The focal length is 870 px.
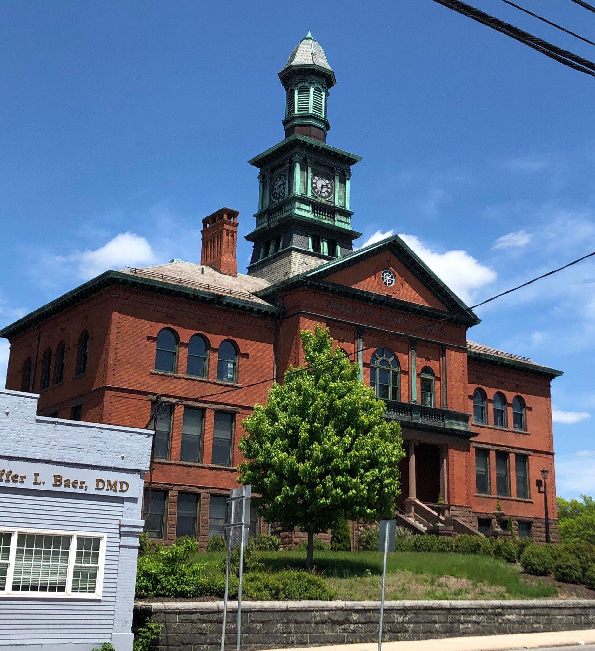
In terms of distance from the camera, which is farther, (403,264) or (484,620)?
(403,264)

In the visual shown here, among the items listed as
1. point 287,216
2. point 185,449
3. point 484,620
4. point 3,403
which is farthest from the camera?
point 287,216

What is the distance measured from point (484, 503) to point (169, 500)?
18829mm

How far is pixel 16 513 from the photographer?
61.8 feet

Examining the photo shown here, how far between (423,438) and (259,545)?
1099 cm

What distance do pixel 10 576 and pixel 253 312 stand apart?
24.0m

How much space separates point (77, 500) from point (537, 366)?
3767cm

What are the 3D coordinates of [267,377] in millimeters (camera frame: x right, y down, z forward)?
(-1404, 2470, 41344)

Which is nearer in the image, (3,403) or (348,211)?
(3,403)

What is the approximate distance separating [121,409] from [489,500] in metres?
21.7

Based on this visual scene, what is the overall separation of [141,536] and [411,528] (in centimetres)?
1557

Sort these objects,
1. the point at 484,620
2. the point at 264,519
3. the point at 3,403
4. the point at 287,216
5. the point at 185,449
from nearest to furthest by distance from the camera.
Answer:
the point at 3,403
the point at 484,620
the point at 264,519
the point at 185,449
the point at 287,216

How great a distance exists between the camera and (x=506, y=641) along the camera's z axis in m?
22.8

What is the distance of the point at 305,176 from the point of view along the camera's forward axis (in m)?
51.3

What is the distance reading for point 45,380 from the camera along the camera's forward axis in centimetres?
4303

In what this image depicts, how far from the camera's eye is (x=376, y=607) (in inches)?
905

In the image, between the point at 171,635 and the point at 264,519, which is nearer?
the point at 171,635

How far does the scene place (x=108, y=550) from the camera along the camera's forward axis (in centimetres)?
1975

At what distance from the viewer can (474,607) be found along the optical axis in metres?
24.7

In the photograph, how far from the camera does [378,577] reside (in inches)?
1121

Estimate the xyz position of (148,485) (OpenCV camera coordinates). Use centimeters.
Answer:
(-625, 673, 3672)

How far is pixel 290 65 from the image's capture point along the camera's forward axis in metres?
53.9

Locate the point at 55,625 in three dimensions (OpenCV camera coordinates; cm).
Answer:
(-520, 644, 1878)
